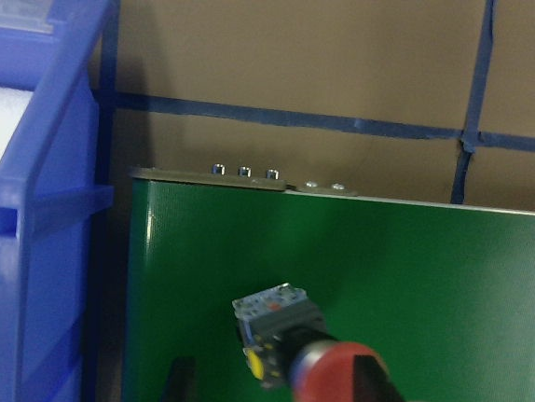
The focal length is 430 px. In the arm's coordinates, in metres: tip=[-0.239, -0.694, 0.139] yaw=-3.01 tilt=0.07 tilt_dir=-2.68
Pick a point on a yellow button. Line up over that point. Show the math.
Yellow button: at (256, 366)
Going straight down, the gripper lands at: (262, 345)
Offset right in the picture ≈ -0.002 m
Offset up in the picture ≈ -0.011 m
Picture right, in the arm's axes = (cos(yaw), sin(yaw)) = (cos(-3.01), sin(-3.01)) = (-0.991, -0.131)
Picture up, in the arm's axes = (-sin(yaw), cos(yaw)) = (0.131, -0.991)
Move = offset right × picture right + offset up × picture up = -0.002 × (-0.991, -0.131) + (-0.011) × (0.131, -0.991) = (0.001, 0.011) m
New position = tip + move = (-0.239, -0.694) + (0.001, 0.011) = (-0.238, -0.683) m
Distance to move = √(0.001² + 0.011²) = 0.011 m
Lined up already (within 0.02 m)? 0.011 < 0.02, so yes
